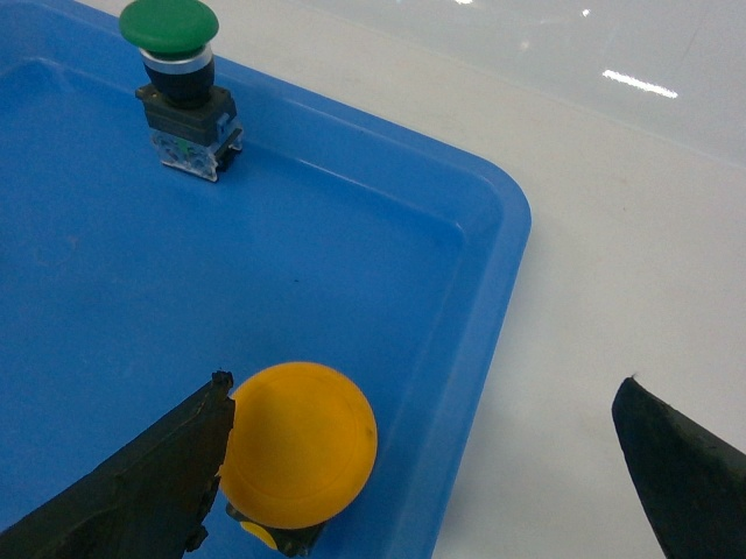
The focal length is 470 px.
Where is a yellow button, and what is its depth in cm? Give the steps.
Position in the image: (301, 441)
Edges: (287, 529), (314, 363)
Span in the image = sqrt((314 - 287)**2 + (529 - 363)**2) = 168 px
Real span ~ 3.7 cm
Depth = focal length * real span / span in the image = 470 * 3.7 / 168 = 10.4 cm
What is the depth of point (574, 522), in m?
0.181
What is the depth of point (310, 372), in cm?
11.6
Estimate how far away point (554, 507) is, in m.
0.183
